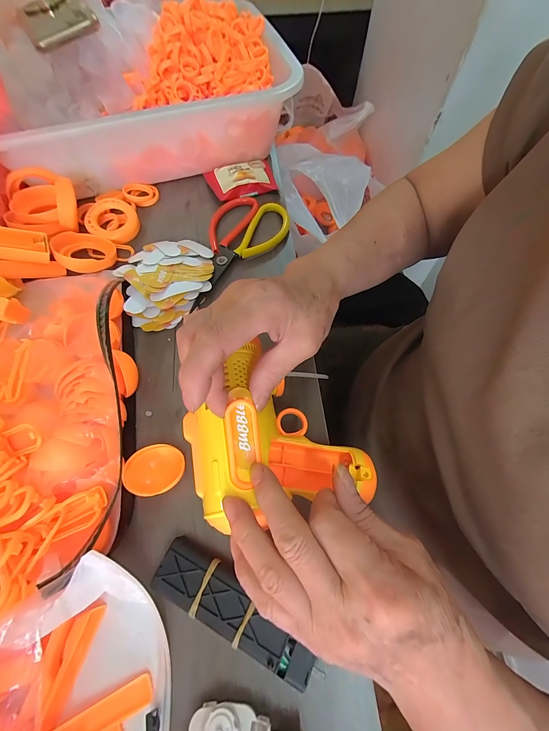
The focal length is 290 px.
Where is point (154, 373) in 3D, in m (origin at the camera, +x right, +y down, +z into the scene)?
(-0.114, 0.007, 0.273)

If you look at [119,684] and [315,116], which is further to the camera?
[315,116]

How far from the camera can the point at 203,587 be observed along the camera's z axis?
7.26 inches

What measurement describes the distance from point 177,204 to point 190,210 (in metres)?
0.024

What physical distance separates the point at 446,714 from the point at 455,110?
0.684 m

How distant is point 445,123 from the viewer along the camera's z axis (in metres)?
0.472

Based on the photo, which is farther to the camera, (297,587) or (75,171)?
(75,171)

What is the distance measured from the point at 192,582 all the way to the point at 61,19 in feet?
2.077

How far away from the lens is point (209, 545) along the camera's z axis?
21.1 cm

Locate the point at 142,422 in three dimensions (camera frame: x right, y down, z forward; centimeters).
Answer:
(-11.4, 5.0, 25.1)

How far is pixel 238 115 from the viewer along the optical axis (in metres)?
0.320

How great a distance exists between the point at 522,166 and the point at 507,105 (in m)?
0.054

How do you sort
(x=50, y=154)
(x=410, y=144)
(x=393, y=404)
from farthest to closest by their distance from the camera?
1. (x=410, y=144)
2. (x=50, y=154)
3. (x=393, y=404)

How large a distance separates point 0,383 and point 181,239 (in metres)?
0.228

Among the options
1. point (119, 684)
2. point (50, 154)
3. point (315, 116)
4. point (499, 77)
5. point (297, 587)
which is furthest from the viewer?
point (315, 116)

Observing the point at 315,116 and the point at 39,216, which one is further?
the point at 315,116

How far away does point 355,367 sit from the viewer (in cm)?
37.2

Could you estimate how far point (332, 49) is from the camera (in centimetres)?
70.9

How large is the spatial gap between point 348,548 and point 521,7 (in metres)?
0.654

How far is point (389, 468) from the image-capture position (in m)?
0.264

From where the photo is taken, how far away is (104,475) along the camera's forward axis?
0.643 feet

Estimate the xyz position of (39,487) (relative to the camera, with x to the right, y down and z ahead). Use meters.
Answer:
(-0.159, 0.082, 0.195)

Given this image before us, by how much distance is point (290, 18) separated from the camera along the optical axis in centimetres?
69.5
